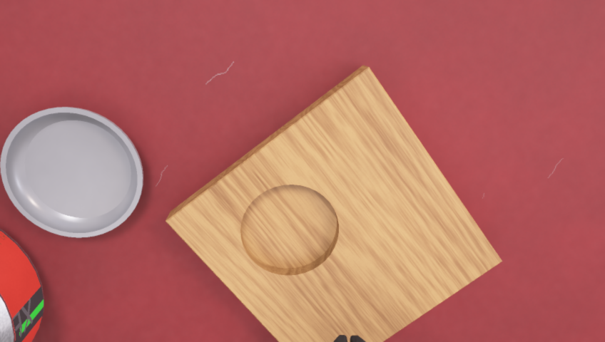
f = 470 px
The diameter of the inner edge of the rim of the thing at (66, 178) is 2 in.
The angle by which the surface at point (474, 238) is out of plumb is 90°.
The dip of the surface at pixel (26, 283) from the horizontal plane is 90°.
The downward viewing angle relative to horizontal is 73°.
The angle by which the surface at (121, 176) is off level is 0°.
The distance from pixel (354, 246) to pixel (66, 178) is 5 in.
